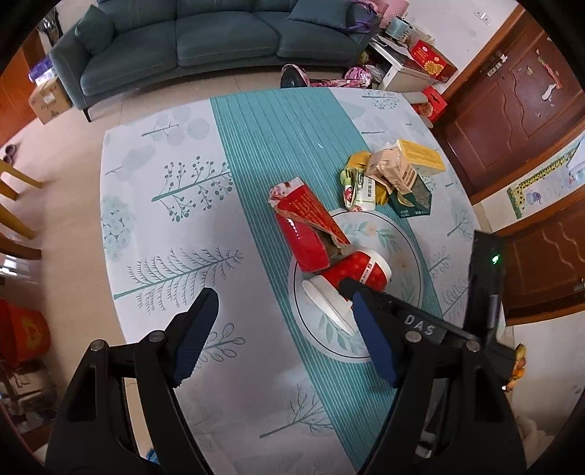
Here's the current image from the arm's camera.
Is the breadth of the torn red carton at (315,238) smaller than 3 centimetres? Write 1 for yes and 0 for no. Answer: 0
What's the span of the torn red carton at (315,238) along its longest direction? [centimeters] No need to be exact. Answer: 10 centimetres
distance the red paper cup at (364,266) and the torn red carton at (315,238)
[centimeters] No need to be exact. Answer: 6 centimetres
